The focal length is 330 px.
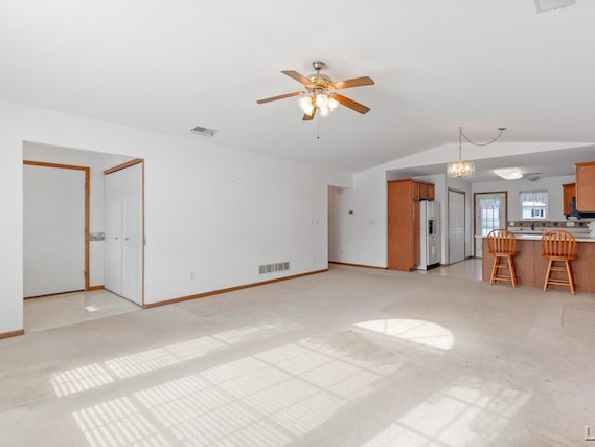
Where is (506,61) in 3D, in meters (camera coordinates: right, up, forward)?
(1.86, 1.44, 2.82)

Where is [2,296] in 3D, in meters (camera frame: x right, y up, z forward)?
(-3.09, -0.77, 3.60)

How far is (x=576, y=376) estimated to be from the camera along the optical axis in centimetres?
244

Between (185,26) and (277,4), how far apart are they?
764 millimetres

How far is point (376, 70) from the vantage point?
127 inches

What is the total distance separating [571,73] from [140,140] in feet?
16.2

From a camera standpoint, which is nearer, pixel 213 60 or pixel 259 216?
pixel 213 60

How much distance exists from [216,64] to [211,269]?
10.7 feet

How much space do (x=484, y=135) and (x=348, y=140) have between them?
228cm

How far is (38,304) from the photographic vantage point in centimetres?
499

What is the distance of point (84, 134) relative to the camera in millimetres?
4060

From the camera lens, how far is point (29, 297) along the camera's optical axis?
5.31m

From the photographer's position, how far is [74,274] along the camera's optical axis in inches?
226

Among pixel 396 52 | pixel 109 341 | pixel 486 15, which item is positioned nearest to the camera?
pixel 486 15

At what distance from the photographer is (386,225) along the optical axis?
25.5 feet

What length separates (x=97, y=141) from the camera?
13.7 feet

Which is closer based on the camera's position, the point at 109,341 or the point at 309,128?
the point at 109,341

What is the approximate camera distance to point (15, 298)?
12.0 feet

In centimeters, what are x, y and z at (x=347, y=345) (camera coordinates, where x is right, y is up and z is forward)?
(49, -118, 315)

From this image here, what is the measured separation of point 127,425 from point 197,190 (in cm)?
365

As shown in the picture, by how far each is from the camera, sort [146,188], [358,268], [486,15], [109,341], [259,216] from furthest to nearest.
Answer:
[358,268] → [259,216] → [146,188] → [109,341] → [486,15]

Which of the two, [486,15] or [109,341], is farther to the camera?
[109,341]

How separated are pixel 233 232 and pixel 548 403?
183 inches
